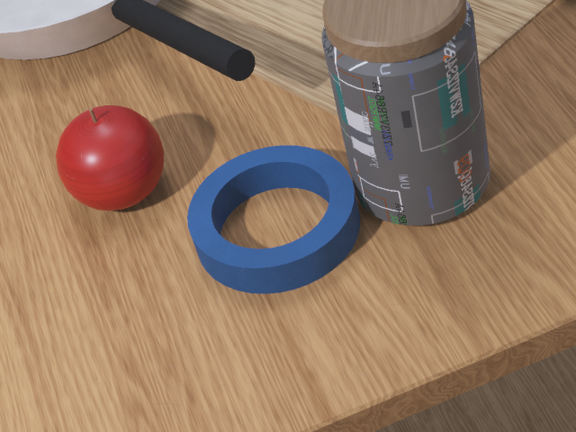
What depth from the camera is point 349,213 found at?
2.460 feet

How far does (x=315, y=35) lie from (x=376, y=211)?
0.204 meters

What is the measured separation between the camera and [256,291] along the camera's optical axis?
2.460ft

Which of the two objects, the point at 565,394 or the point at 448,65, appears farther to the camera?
the point at 565,394

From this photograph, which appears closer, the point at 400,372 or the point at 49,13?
the point at 400,372

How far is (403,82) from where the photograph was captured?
2.215 feet

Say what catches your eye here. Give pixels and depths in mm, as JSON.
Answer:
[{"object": "jar", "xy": [409, 105], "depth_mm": 687}]

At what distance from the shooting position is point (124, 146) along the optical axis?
0.785 meters

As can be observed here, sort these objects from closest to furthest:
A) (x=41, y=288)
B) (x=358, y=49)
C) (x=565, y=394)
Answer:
(x=358, y=49) → (x=41, y=288) → (x=565, y=394)

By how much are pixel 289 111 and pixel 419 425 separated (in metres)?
0.863

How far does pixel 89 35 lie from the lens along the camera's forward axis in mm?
946

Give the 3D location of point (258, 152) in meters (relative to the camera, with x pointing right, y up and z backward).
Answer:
(-0.019, 0.042, -0.805)

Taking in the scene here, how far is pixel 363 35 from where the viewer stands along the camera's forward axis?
26.38 inches

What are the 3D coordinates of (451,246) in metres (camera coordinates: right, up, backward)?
(0.100, -0.018, -0.748)

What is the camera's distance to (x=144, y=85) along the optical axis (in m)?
0.919

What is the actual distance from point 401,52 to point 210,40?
19.3cm

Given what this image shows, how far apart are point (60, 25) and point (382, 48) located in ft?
1.119

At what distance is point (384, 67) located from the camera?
674 mm
